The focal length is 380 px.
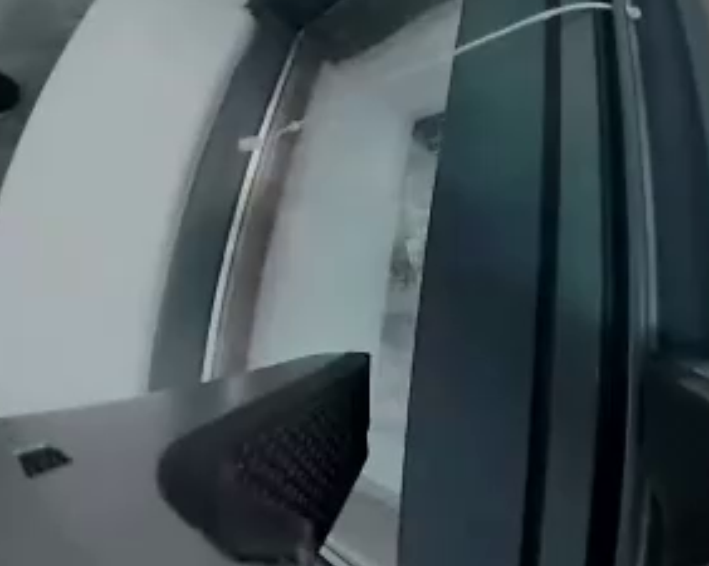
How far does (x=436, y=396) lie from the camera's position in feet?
0.515

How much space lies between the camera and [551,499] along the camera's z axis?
100 mm

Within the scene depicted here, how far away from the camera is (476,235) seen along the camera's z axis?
0.148 metres

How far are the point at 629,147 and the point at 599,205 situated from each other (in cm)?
2.3

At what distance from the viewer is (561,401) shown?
0.101 metres

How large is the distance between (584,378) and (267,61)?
2.457 feet

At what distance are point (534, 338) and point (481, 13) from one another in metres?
0.173

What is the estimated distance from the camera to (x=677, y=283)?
81 millimetres

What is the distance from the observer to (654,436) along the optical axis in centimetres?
7.0

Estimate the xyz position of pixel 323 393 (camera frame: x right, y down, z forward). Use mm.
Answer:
(-7, 23, 85)

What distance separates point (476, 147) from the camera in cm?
15.4

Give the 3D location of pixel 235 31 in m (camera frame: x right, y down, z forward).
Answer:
(-0.258, -0.447, 0.649)

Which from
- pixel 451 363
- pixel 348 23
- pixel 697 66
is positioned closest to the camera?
pixel 697 66

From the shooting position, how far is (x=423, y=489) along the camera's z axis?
158 millimetres

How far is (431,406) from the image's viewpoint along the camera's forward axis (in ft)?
0.520

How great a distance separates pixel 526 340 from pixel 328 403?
0.071 meters

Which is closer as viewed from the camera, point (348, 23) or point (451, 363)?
point (451, 363)

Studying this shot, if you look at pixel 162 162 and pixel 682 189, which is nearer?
pixel 682 189

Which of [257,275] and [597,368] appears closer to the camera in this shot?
[597,368]

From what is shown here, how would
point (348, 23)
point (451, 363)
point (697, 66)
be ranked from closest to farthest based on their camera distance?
point (697, 66) < point (451, 363) < point (348, 23)

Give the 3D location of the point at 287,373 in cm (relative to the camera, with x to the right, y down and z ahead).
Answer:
(-1.4, 1.9, 8.7)

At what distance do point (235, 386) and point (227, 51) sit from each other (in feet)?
2.457

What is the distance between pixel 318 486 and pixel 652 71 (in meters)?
0.153
